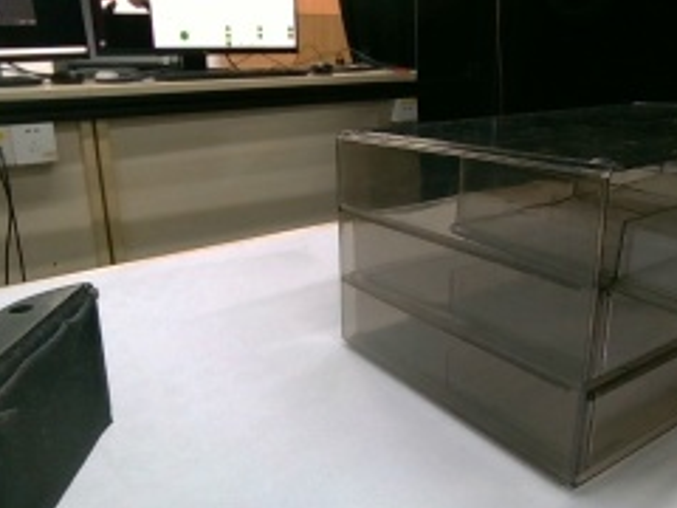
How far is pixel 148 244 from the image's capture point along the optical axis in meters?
1.19

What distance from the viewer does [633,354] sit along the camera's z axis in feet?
0.68

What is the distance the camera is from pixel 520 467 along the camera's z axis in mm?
220

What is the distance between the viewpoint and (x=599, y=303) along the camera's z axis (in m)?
0.19

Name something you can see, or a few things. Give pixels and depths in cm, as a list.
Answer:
- drawer box (590, 275): 18.8 cm

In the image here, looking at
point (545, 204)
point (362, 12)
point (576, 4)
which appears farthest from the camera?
point (362, 12)

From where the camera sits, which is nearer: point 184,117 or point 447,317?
point 447,317

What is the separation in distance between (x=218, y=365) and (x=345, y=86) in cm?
113.4

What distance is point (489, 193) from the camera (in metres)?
0.22

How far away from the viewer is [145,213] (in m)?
1.17

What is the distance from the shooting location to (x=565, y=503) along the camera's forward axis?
20.2 cm

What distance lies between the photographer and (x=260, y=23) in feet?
4.60

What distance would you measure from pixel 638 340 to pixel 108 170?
105.9 centimetres

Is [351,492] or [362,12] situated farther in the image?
[362,12]

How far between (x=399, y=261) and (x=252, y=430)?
9.4 centimetres

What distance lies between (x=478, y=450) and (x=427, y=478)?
0.086ft

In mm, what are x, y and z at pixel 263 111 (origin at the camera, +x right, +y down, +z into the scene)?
(-152, -290, 1256)

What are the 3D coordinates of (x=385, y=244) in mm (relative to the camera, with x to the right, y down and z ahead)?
(21, -4, 272)
